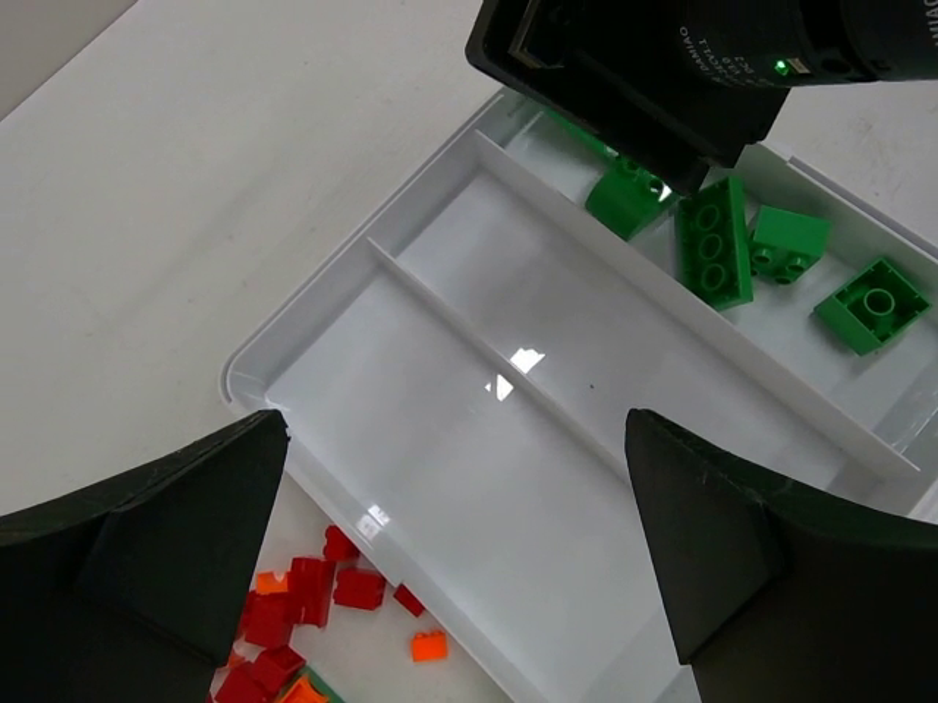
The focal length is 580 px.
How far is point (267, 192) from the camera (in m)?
0.350
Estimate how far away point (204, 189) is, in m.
0.355
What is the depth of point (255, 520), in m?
0.132
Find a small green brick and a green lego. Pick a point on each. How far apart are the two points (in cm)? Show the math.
Small green brick: at (789, 240), depth ≈ 26.4 cm
Green lego: at (877, 303), depth ≈ 26.9 cm
Difference across the image ≈ 5.3 cm
Depth difference = 26.9 - 26.4 = 0.5 cm
Distance = √(difference across the image² + depth difference²) = √(5.3² + 0.5²) = 5.3 cm
